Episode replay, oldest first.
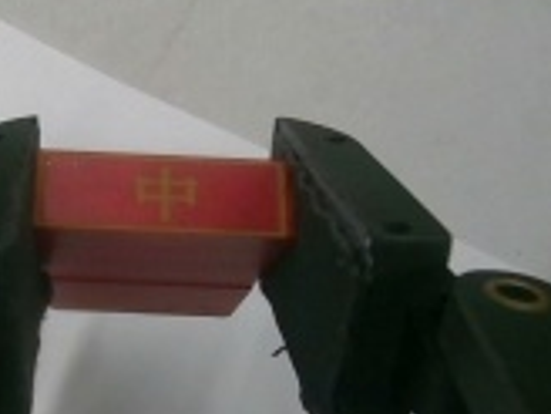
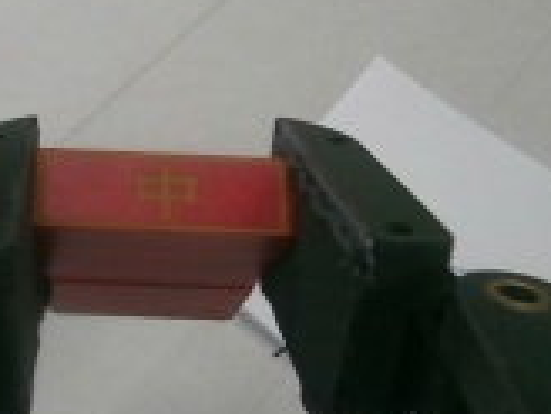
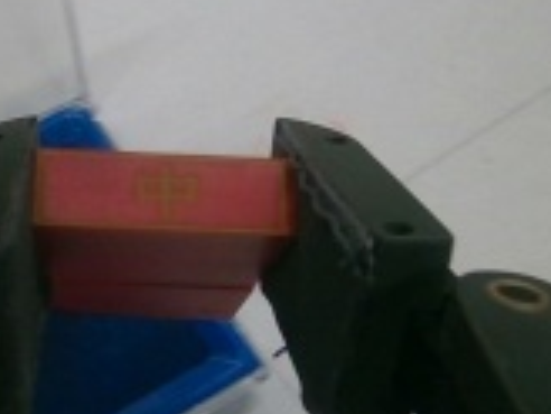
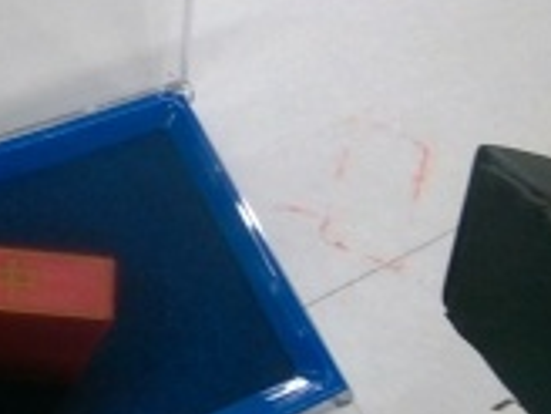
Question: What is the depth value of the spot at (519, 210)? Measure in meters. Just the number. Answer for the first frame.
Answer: 0.196

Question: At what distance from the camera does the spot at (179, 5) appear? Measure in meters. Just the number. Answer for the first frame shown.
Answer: 0.192

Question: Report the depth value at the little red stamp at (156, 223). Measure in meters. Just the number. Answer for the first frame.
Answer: 0.099

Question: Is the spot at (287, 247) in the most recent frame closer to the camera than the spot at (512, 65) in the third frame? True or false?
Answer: true

